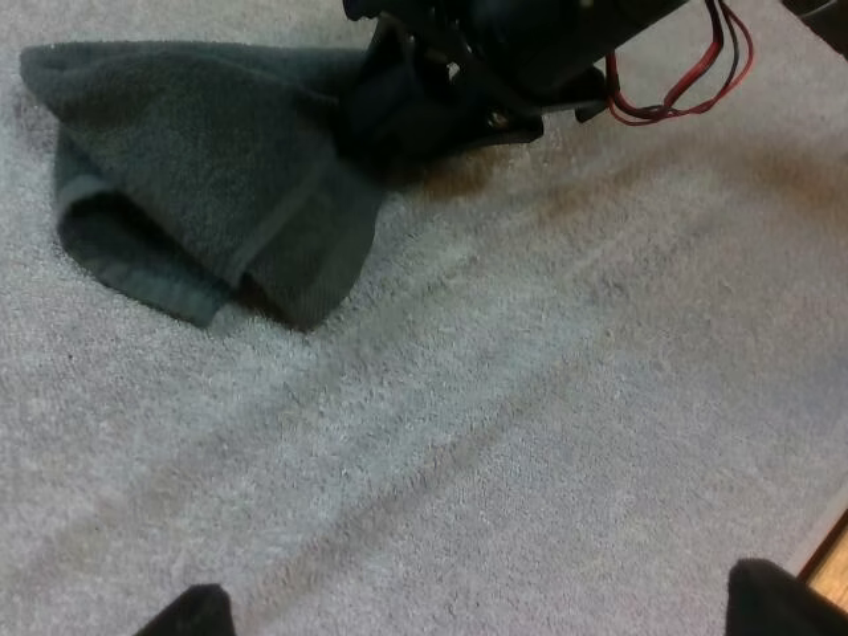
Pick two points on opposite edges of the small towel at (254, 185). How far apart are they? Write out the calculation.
Physical size ≈ 14.0 cm
Edges: (56, 185), (382, 185)
Size in pixels = 382 − 56 = 326 px
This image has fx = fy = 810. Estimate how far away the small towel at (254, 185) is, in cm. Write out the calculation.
Depth = focal length × physical size ÷ size in pixels = 810 × 14.0 ÷ 326 = 34.8 cm
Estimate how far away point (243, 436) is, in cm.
31.7
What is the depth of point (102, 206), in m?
0.341
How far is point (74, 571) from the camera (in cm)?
28.0
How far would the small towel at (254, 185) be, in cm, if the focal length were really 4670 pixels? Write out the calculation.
Depth = focal length × physical size ÷ size in pixels = 4670 × 14.0 ÷ 326 = 200.6 cm
